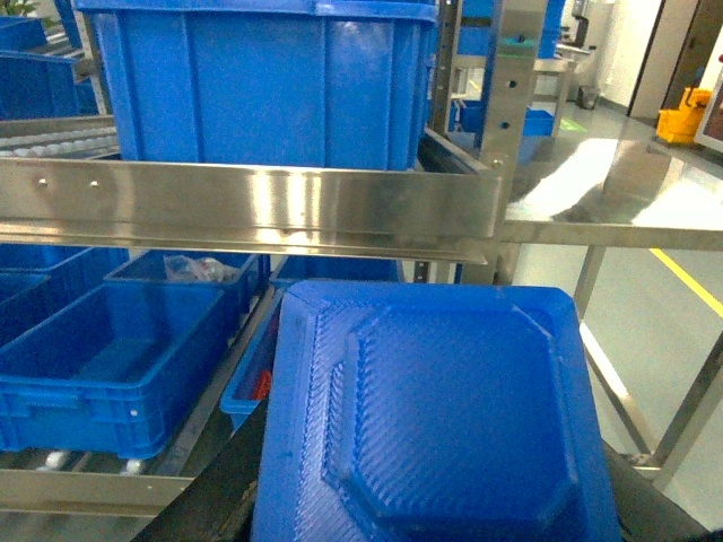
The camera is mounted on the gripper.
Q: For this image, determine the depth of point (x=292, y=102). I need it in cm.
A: About 45.6 centimetres
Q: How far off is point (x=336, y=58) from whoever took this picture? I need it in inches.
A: About 17.3 inches
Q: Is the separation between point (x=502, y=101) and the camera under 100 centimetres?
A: Yes
